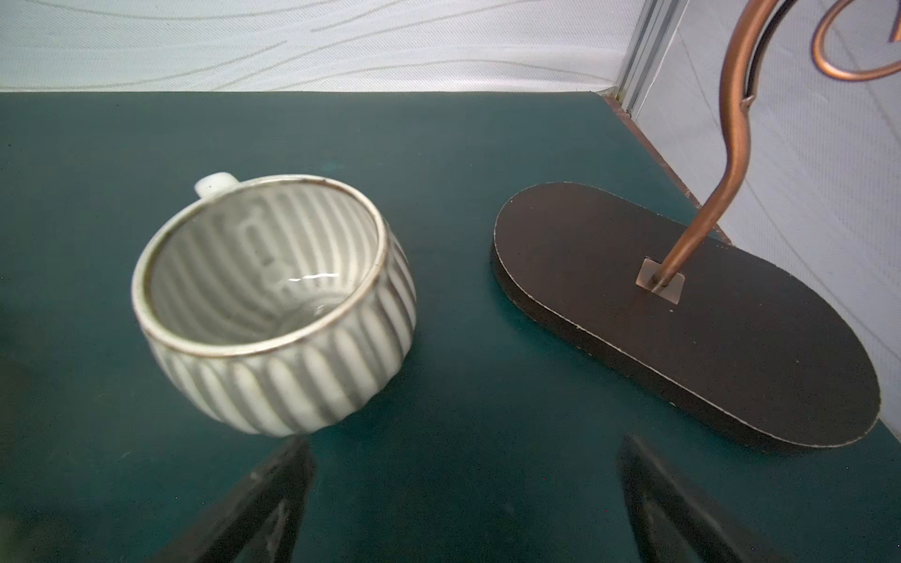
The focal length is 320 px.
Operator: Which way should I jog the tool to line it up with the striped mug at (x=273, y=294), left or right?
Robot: Left, judging by the image.
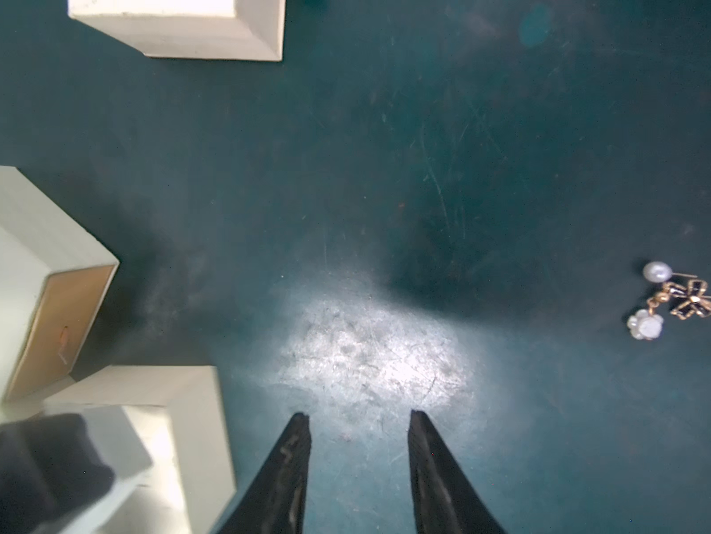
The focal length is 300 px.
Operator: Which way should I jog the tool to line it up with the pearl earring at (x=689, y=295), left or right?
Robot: Right, judging by the image.
